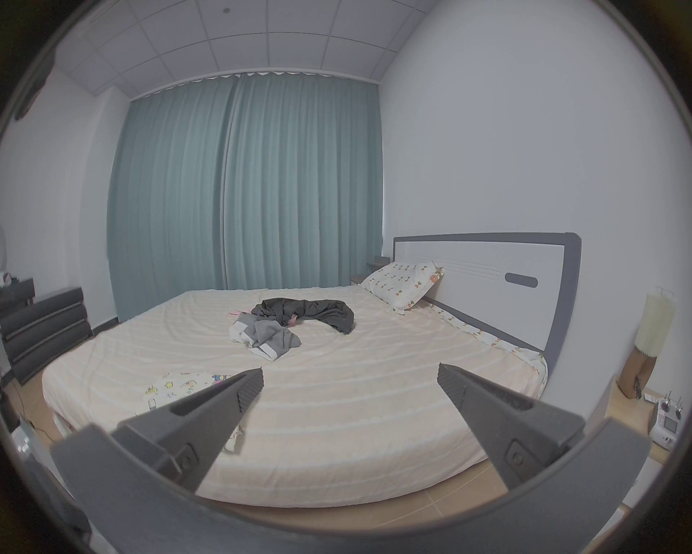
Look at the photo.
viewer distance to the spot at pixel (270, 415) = 35.0 cm
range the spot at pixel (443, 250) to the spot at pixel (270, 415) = 116.6 cm
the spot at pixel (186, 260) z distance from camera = 157.5 cm
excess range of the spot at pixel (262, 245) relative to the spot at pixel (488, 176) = 105.7 cm
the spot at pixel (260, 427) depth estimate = 31.4 cm
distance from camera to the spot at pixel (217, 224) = 159.8 cm
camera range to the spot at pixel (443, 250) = 107.1 cm
